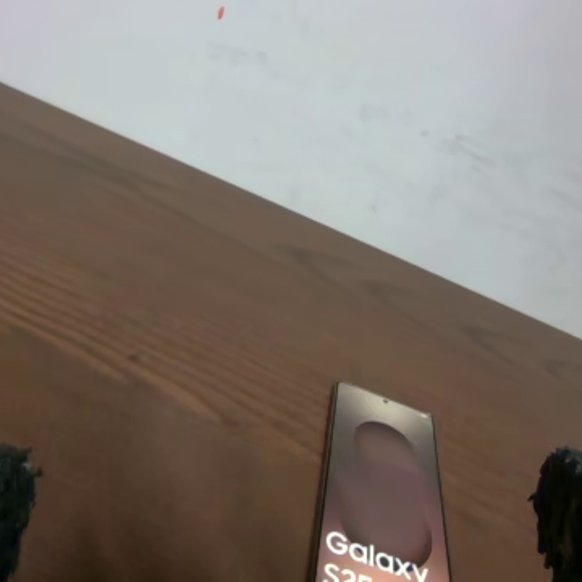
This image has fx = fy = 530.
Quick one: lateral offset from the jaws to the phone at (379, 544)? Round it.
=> Should be 5 cm to the right.
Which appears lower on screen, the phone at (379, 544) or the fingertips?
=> The phone at (379, 544) is lower in the 2D image.
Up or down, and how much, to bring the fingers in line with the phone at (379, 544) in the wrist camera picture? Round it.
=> Approximately 18 cm down.
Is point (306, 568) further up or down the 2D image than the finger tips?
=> Point (306, 568) is further down in the 2D image.
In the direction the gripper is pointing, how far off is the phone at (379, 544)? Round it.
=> Something like 12 cm.
